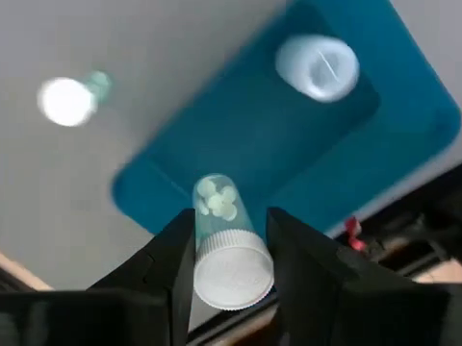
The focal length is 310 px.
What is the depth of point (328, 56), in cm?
16.5
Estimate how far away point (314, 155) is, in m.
0.25
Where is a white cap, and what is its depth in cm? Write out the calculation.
Location: (233, 270)
Opposite edges: (194, 270), (272, 270)
Apparent size = 272 - 194 = 78 px
Actual size ~ 2.3 cm
Depth = focal length * actual size / apparent size = 310 * 2.3 / 78 = 9.1 cm
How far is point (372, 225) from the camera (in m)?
0.27
